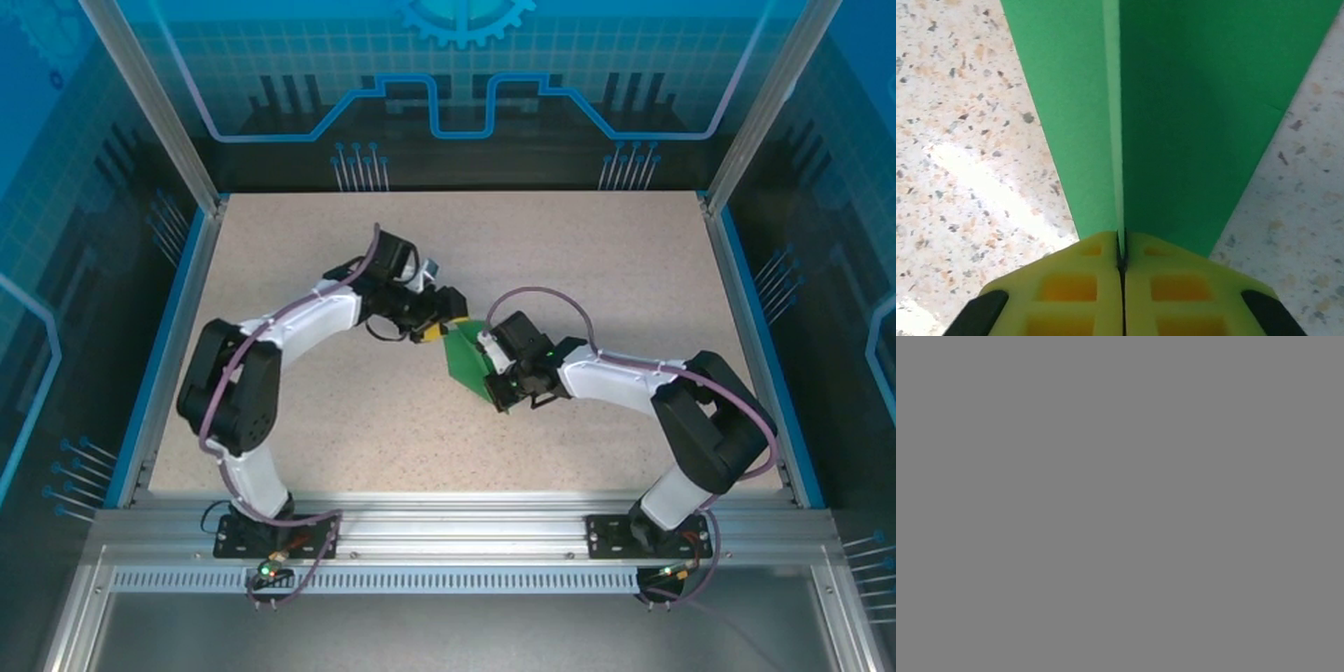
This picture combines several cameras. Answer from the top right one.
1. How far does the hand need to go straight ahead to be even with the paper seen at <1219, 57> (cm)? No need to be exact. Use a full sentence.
The gripper's remaining advance to be level with the paper seen at <1219, 57> is 3 cm.
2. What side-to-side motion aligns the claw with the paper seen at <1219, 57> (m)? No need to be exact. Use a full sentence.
The lateral move that lines the hand up with the paper seen at <1219, 57> is 0.03 m to the right.
